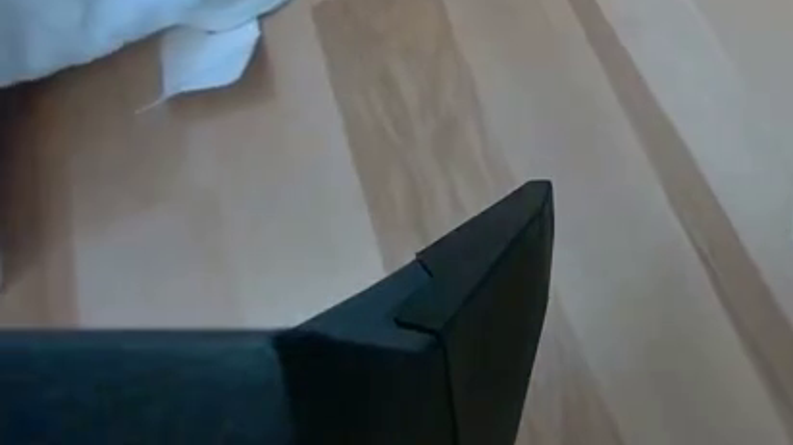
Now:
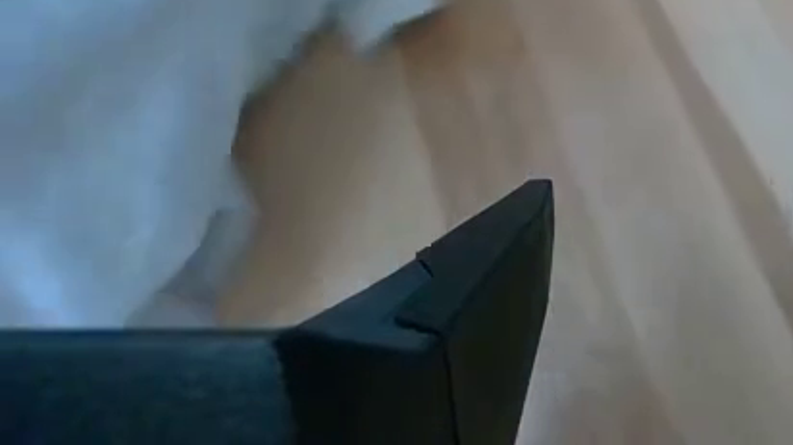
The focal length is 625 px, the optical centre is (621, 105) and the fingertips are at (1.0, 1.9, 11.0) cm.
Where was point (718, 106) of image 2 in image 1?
[650, 93]
